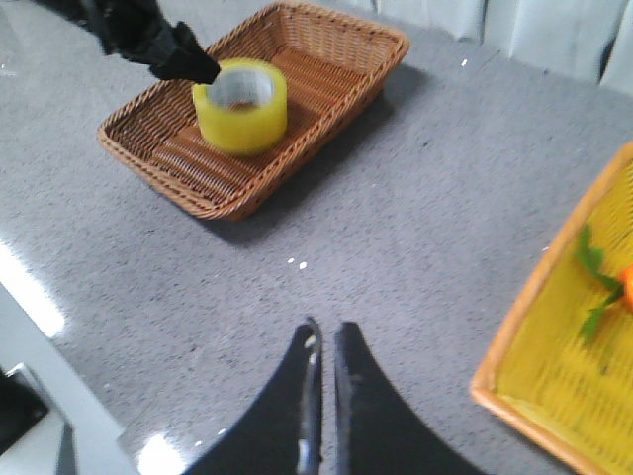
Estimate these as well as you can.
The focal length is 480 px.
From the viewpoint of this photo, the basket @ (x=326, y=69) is 0.67 m away.
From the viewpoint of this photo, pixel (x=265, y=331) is 0.46 m away.
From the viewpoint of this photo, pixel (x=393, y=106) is 0.63 m away.
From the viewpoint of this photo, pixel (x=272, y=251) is 0.52 m away.
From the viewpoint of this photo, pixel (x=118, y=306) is 0.50 m away.
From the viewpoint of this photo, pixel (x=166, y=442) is 0.41 m away.
